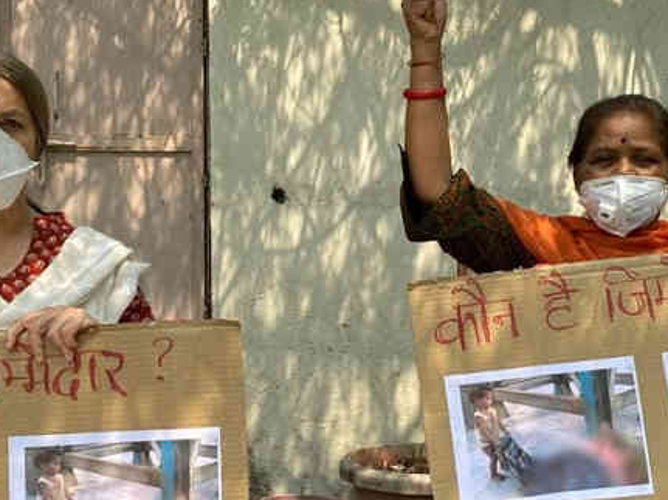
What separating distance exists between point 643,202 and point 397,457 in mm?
2320

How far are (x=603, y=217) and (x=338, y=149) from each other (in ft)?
7.59

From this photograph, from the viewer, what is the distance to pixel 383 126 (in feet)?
13.1

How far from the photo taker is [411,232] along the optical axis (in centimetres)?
172

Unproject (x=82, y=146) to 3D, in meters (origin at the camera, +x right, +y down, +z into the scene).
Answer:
(-1.08, -0.45, 3.91)

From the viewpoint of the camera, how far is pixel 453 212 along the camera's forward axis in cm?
168

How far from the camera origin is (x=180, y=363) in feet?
4.86

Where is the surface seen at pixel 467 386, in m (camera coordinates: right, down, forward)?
(0.23, 0.23, 1.54)

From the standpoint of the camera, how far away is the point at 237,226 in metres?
3.92

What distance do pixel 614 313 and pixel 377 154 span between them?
249 centimetres

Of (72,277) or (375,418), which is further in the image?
(375,418)

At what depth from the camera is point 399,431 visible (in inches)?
158

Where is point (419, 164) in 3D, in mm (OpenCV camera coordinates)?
(155, -155, 1667)

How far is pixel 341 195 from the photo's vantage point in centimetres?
399

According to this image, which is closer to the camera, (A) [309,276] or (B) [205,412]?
(B) [205,412]

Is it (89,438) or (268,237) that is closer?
(89,438)

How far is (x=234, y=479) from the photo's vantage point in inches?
57.2

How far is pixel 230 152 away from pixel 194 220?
346mm

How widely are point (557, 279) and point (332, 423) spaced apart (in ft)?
8.27

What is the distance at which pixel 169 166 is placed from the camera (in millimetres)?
3976

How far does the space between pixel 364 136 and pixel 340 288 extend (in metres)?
0.67
